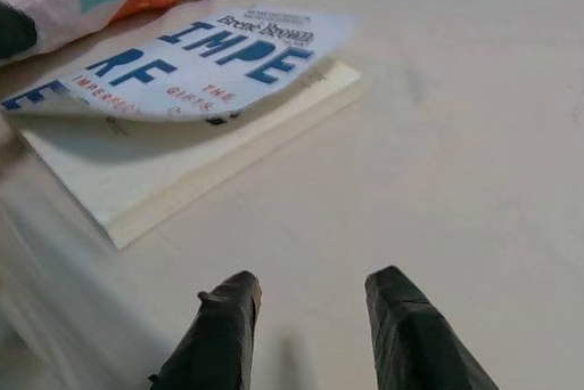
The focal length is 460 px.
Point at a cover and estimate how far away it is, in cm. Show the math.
Pixel: (195, 61)
Endpoints: (49, 114), (350, 28)
Size in the image = sqrt((350 - 49)^2 + (114 - 28)^2) = 313 px
Real size ≈ 18.9 cm
Distance = focal length * real size / size in the image = 460 * 18.9 / 313 = 27.8 cm
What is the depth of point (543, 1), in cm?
40.5
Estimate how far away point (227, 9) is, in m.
0.36
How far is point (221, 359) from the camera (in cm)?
7.3
